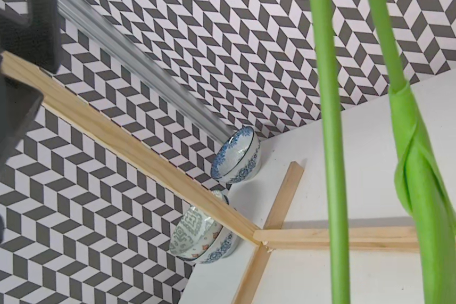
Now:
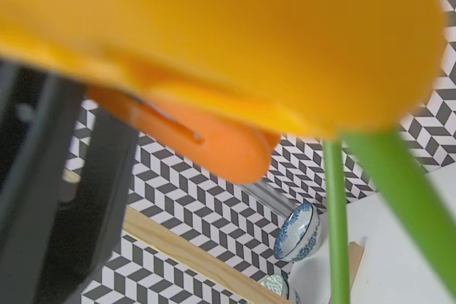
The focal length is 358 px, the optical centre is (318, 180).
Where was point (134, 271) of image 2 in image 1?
[55, 181]
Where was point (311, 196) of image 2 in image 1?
[250, 123]
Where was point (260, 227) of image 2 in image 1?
[196, 151]
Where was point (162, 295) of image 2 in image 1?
[87, 208]
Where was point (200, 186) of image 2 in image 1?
[130, 99]
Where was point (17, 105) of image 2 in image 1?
moved
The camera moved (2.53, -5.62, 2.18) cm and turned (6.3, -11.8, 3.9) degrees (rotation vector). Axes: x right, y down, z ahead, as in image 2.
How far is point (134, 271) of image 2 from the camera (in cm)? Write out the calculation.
Match in image 1: (55, 181)
Lens distortion: small, but non-square pixels can throw off triangulation
Depth by eye: about 61.7 cm
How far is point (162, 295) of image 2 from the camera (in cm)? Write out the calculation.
Match in image 1: (87, 208)
Lens distortion: small, but non-square pixels can throw off triangulation
Depth by eye: about 63.4 cm
